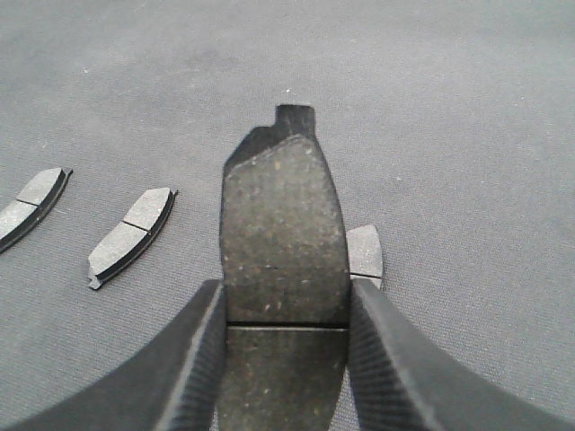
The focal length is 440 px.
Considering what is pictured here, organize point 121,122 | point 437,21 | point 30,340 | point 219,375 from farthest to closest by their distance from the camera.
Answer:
point 437,21
point 121,122
point 30,340
point 219,375

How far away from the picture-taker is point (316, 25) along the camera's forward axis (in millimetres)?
608

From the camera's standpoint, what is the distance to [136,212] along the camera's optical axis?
1.345ft

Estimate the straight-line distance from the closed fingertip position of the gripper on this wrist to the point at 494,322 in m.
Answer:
0.26

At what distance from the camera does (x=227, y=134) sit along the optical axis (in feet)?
1.59

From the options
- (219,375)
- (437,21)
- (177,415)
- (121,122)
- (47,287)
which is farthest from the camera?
(437,21)

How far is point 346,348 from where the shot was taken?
0.12 meters

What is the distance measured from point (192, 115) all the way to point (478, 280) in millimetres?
344

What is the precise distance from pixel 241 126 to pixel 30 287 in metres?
0.26

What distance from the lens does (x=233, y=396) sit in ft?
0.39

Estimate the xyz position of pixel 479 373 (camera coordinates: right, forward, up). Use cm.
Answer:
(12.8, 30.1, -11.6)

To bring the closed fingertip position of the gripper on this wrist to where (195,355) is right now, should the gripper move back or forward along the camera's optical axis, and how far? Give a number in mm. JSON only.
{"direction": "back", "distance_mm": 36}

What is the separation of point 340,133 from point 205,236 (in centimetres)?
17.8

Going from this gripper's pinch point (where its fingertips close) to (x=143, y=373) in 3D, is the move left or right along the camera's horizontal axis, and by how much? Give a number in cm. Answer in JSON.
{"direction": "left", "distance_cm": 2.4}

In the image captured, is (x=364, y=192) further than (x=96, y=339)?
Yes

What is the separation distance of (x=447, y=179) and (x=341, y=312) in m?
0.33

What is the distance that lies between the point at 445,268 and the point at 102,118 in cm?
41.0

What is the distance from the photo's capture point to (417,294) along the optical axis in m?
0.34

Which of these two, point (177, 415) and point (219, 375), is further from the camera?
point (219, 375)

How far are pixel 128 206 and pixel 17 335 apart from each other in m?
0.14

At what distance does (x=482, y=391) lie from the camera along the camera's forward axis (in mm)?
70

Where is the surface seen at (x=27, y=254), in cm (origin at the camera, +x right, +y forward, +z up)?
(-23.9, 41.0, -5.0)

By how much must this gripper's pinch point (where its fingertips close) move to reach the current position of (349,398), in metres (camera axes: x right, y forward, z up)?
(0.040, 0.179, -0.102)

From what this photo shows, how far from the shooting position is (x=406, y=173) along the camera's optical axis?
1.377 ft

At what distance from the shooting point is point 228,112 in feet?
1.66

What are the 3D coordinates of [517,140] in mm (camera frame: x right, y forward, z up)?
(220, 432, 58)

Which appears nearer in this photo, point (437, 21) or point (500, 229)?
point (500, 229)
